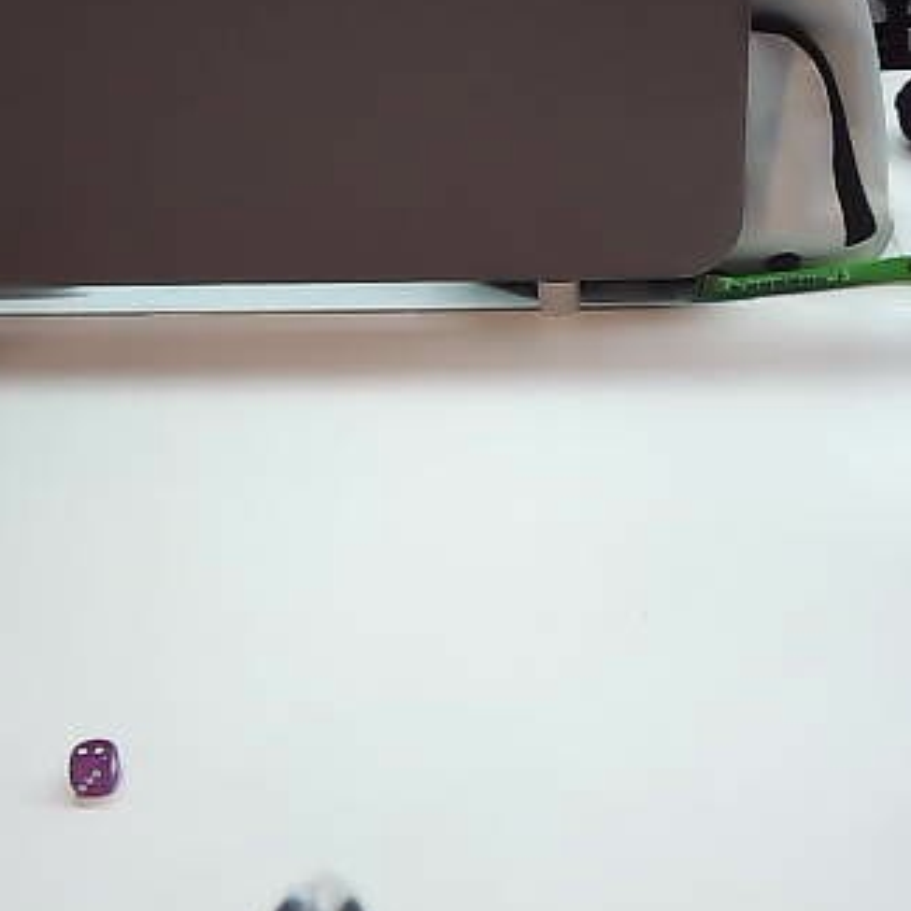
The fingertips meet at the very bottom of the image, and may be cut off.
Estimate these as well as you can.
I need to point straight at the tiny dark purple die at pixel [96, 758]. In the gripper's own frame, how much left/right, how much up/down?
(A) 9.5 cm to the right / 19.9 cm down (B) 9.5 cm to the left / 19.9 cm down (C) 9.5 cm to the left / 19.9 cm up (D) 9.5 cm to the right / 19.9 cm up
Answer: (B) 9.5 cm to the left / 19.9 cm down
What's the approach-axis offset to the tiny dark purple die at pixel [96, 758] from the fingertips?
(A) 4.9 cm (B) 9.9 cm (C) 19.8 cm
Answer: (C) 19.8 cm
